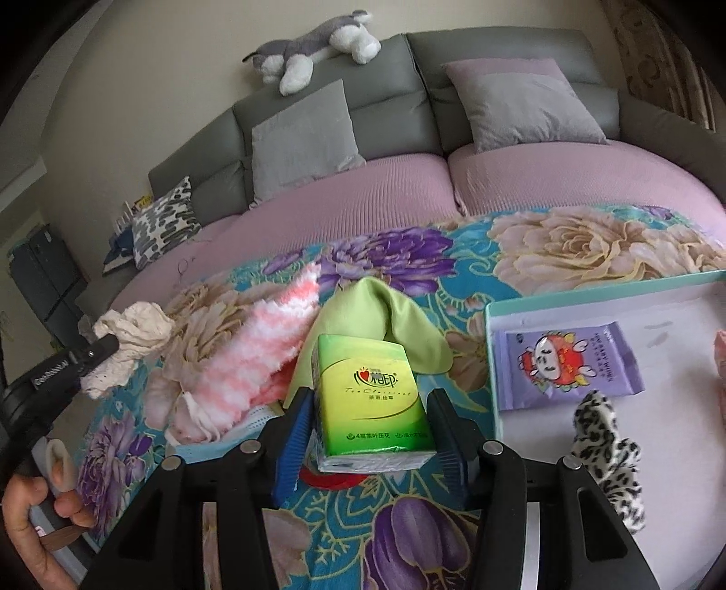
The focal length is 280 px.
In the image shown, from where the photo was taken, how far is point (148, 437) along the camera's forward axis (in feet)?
0.777

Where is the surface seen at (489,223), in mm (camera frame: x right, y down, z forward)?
(154, -124, 315)

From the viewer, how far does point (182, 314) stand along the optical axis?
412mm

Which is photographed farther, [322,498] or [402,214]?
[402,214]

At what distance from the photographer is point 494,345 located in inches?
7.05

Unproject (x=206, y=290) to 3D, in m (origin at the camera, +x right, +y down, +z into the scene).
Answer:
(-0.299, -0.056, 0.453)

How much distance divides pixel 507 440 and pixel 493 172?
50.3 cm

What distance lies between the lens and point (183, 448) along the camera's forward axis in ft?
0.447

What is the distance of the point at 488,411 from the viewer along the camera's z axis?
162 millimetres

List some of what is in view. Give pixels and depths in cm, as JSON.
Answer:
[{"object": "green tissue pack", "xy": [363, 363], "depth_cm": 12.2}, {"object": "purple wipes pack", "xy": [567, 368], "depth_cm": 14.4}, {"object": "light green cloth", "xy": [377, 309], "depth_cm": 21.1}, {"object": "teal-rimmed box", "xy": [590, 291], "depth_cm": 15.5}]

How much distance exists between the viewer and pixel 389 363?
0.413ft

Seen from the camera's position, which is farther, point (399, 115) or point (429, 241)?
point (399, 115)

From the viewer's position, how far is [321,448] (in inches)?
3.80

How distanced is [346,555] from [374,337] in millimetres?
156

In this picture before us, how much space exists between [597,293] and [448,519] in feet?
0.601

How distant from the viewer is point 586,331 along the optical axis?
0.155 meters

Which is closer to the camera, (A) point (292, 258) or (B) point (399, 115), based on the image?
(A) point (292, 258)

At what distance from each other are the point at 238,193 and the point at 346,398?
1.201m
